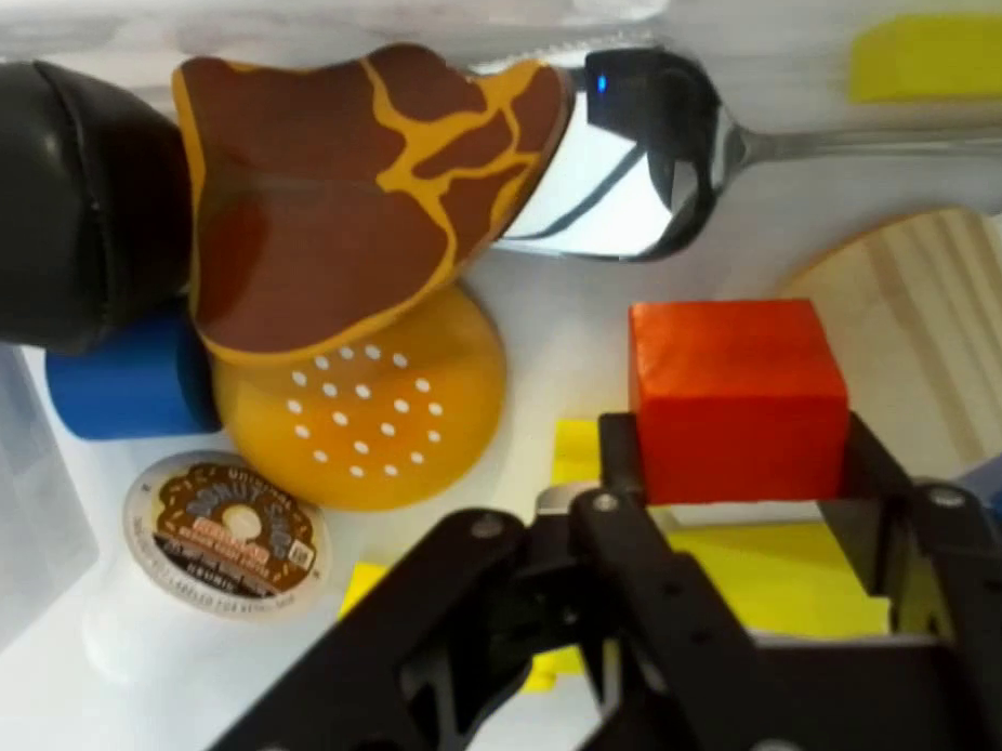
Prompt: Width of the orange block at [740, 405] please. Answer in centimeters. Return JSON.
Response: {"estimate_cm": 4.1}

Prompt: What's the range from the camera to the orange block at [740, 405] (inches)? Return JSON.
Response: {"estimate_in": 5.9}

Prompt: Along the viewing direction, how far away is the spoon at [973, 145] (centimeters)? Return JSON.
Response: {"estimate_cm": 18.7}

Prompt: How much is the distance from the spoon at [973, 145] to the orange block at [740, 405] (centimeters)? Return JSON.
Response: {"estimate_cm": 9.4}

